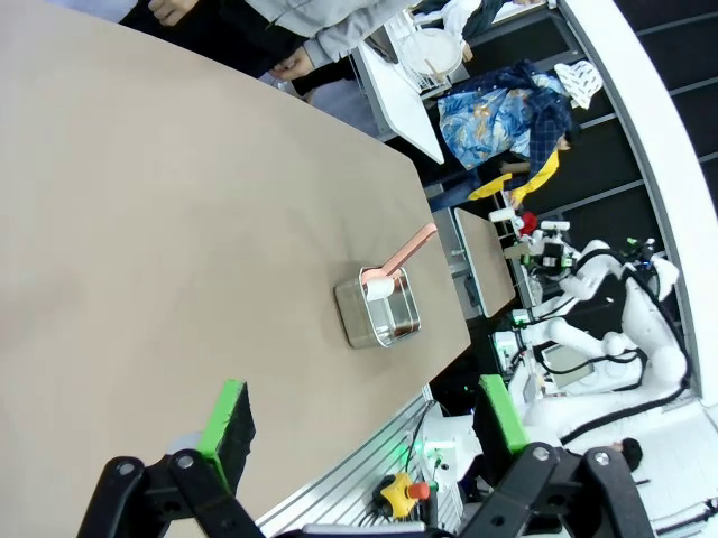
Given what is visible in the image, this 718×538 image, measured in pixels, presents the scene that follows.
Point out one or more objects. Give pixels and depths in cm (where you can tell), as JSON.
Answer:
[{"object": "table", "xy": [136, 258], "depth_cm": 34.5}, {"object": "pan", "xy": [378, 315]}]

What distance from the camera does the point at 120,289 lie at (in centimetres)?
32.2

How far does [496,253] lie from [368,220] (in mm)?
2062

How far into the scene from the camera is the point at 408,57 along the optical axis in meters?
1.664

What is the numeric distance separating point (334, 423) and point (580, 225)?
14.191 ft

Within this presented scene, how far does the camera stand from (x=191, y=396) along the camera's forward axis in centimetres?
35.2

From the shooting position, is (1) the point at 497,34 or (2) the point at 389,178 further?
(1) the point at 497,34

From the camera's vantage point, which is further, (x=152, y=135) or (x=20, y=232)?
(x=152, y=135)

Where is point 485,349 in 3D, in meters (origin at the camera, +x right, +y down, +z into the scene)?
(0.648, 0.378, 1.986)

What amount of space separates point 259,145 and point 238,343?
0.302m

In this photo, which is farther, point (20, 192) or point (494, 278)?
point (494, 278)

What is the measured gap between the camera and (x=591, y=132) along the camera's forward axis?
148.36 inches

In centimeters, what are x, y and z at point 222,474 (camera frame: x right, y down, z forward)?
(-3.9, 5.8, 10.4)

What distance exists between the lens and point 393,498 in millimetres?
758

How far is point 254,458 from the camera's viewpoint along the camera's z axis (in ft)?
1.282

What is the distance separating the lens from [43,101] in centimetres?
27.8

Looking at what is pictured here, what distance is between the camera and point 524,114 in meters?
1.588

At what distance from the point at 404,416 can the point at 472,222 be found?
5.168 ft
